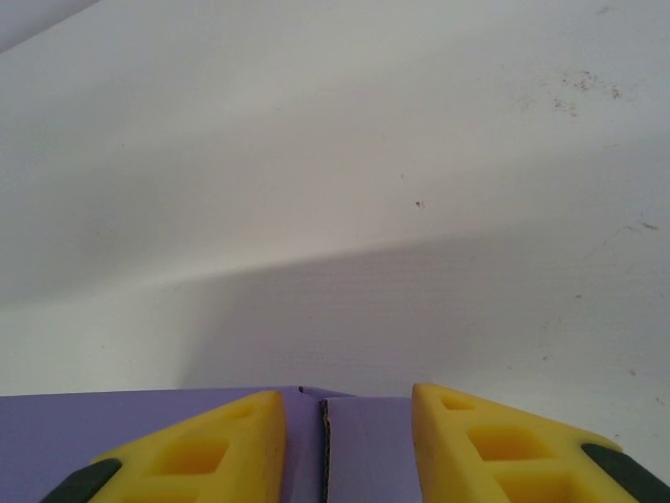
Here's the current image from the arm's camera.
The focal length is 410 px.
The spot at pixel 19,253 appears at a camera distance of 37.2 cm.
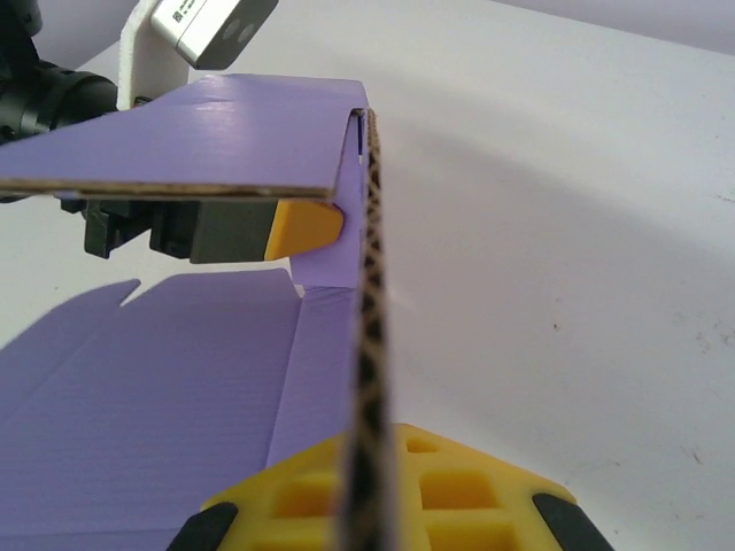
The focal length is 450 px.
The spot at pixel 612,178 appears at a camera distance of 35.2 cm.
